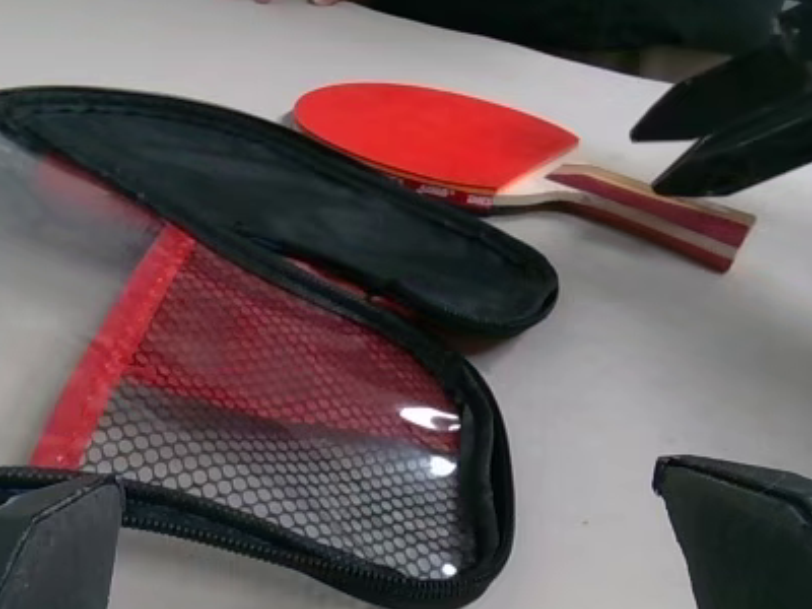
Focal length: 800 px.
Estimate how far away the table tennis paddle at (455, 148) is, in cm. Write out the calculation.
Real span ≈ 23.3 cm
Opposite edges: (299, 101), (746, 236)
Span in pixels = sqrt((746 - 299)^2 + (236 - 101)^2) = 467 px
Distance from the camera = focal length * real span / span in pixels = 800 * 23.3 / 467 = 39.9 cm
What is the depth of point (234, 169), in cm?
33.6
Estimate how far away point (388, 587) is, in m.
0.17
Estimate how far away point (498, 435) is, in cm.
21.9
